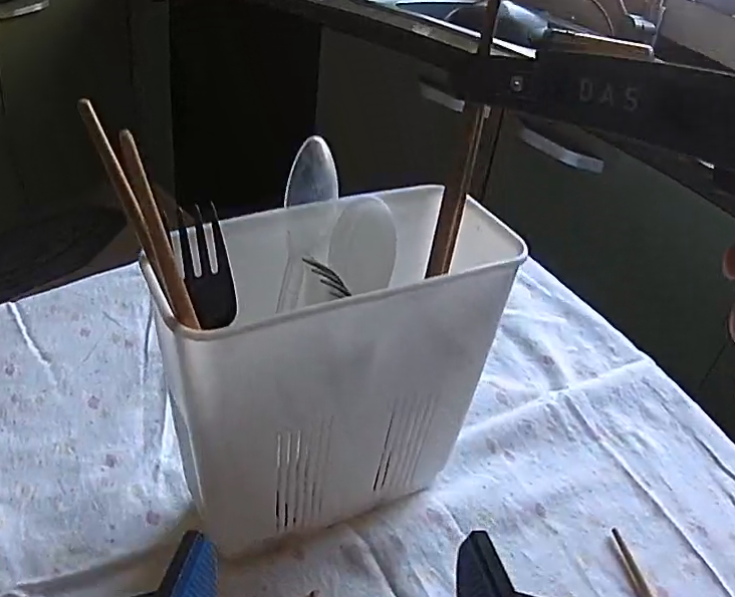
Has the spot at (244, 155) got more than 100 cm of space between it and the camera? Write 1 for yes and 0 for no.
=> 1
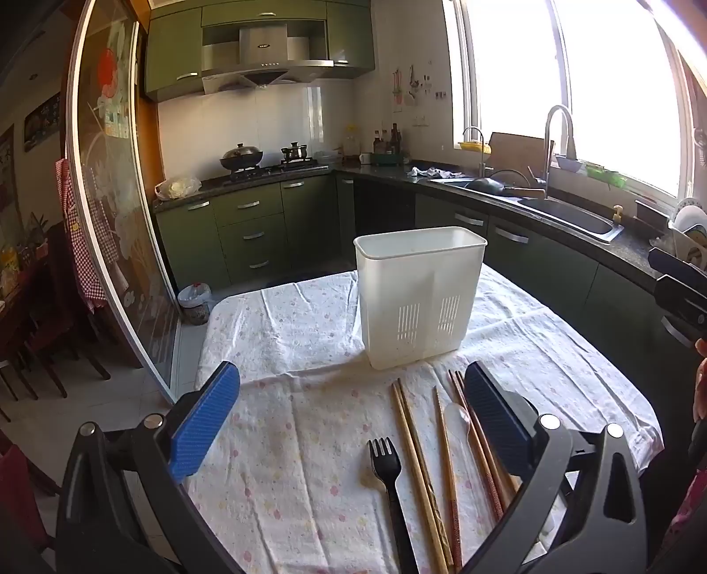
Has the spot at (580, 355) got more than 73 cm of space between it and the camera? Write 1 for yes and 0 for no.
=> 0
